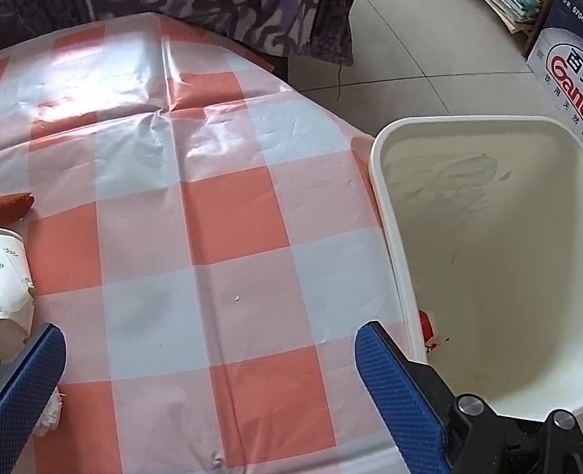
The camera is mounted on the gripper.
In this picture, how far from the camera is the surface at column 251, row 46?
Depth: 39.8 centimetres.
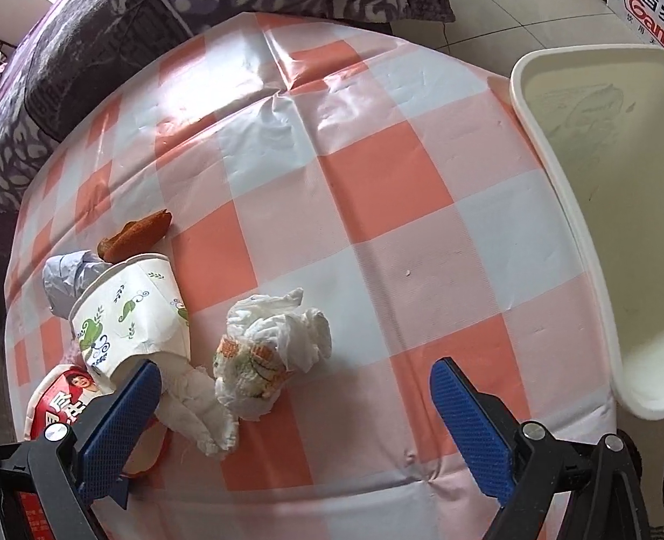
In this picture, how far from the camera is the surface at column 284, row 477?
Depth: 15.1 centimetres.
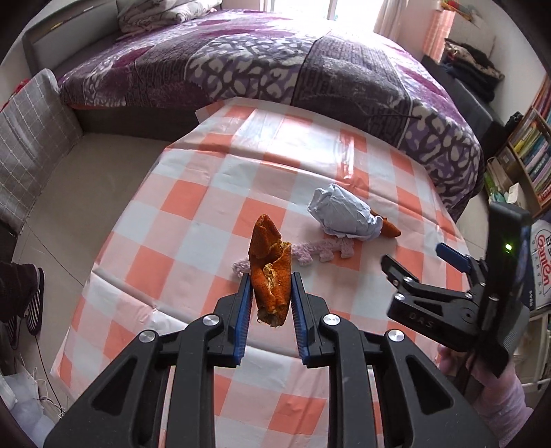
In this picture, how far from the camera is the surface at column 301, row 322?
Depth: 7.9 centimetres.
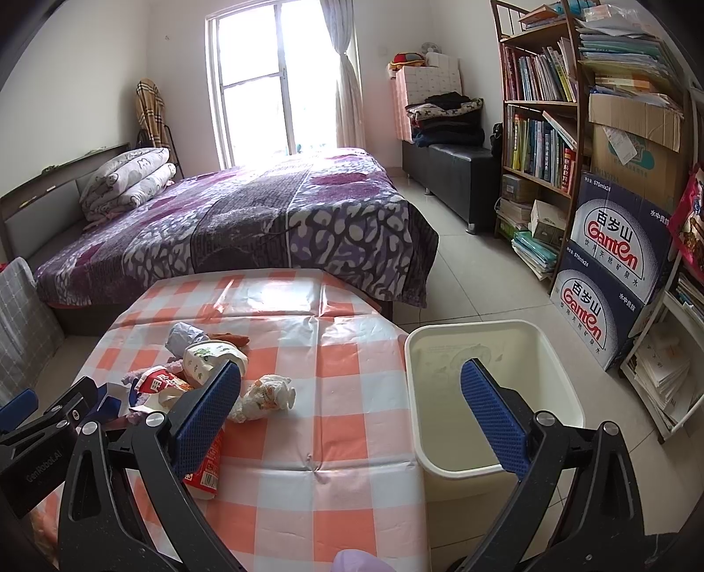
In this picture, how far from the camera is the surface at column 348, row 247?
Depth: 58.2 centimetres.
